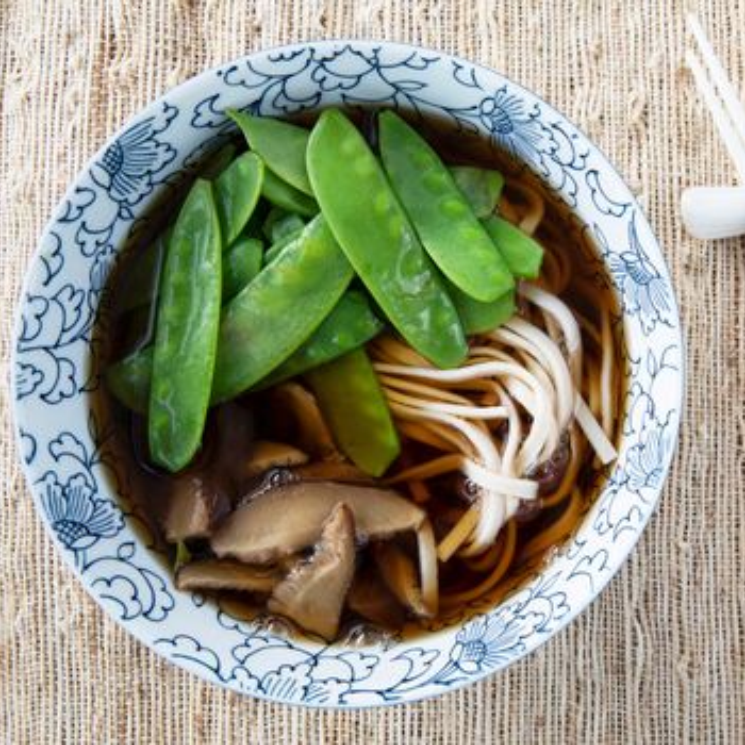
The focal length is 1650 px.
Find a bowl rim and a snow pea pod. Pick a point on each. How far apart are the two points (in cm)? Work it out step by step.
Bowl rim: pixel (484, 614), depth: about 48.0 cm
Snow pea pod: pixel (186, 330), depth: about 47.2 cm
Offset across the image: about 11.9 cm
Depth offset = 48.0 - 47.2 = 0.8 cm
Total distance = sqrt(offset across the image^2 + depth offset^2) = sqrt(11.9^2 + 0.8^2) = 11.9 cm
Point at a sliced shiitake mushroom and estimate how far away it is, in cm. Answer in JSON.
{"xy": [305, 518], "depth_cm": 49.5}
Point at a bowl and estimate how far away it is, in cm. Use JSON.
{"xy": [84, 437], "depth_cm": 46.5}
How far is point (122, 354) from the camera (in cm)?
48.6
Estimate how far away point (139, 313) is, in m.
0.487
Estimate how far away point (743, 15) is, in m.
0.550
